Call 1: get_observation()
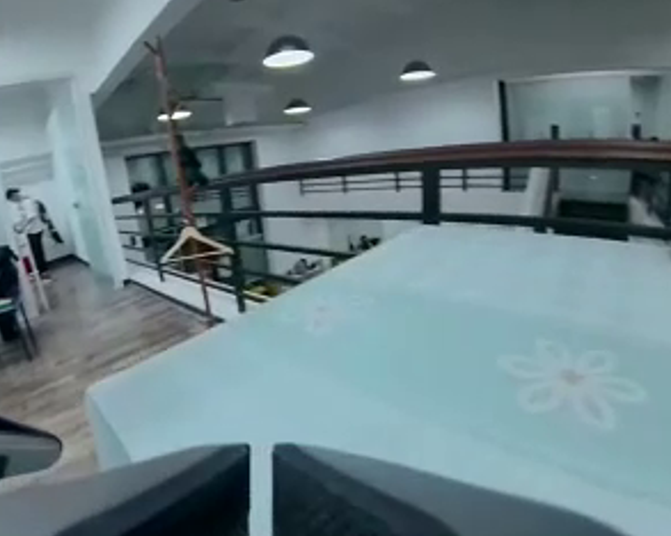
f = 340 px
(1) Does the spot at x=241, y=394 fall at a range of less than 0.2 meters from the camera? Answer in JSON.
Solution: {"result": false}
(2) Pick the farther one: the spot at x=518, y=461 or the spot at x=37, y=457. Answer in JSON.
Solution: {"result": "spot at x=518, y=461"}
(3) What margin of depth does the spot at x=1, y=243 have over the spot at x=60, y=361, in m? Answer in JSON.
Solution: {"result_m": 0.44}
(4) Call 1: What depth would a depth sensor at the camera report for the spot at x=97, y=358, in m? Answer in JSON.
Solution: {"result_m": 1.81}
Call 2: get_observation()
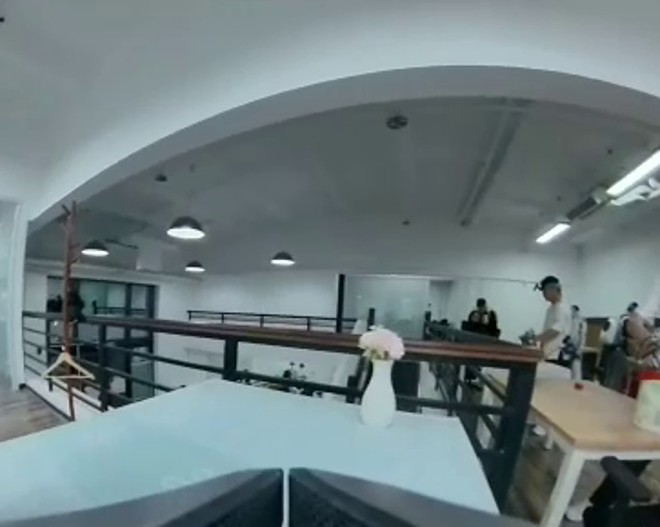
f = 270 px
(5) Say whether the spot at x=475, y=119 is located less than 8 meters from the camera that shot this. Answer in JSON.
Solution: {"result": true}
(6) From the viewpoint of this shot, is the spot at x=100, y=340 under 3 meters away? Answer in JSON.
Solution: {"result": true}
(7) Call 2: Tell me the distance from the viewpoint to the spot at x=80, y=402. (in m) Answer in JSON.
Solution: {"result_m": 1.71}
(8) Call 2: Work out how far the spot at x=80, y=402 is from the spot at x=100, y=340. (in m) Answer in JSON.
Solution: {"result_m": 0.96}
